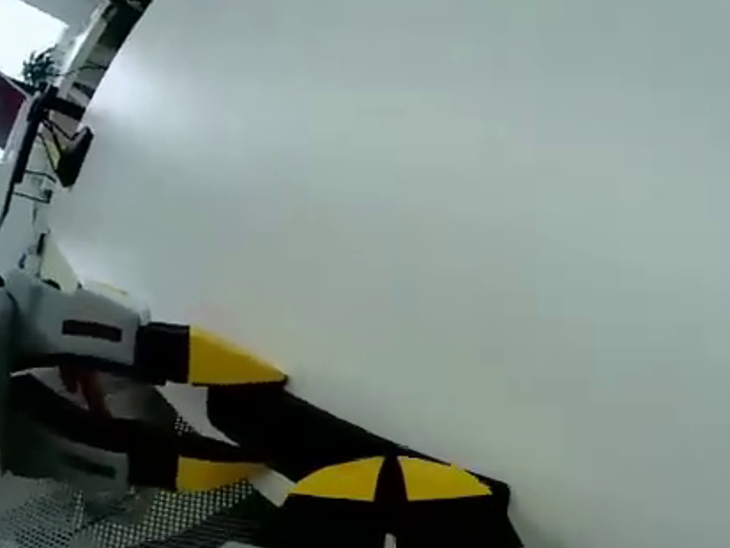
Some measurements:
(1) How far back from the lens is the spot at (198, 66)? Round it. Reply in plain English.
Solution: 29 cm from the camera.
(2) How far back from the lens is the spot at (568, 363)? Round it. Reply in plain English.
Solution: 11 cm from the camera.
(3) How far back from the lens is the spot at (396, 391)? Round it. Reply in plain English.
Solution: 14 cm from the camera.
(4) How far back from the lens is the spot at (212, 213)? Round it. Reply in plain English.
Solution: 22 cm from the camera.
(5) How far back from the lens is the spot at (534, 274)? Round it. Reply in plain English.
Solution: 13 cm from the camera.
(6) How far back from the lens is the spot at (647, 154)? Round it. Reply in plain English.
Solution: 11 cm from the camera.
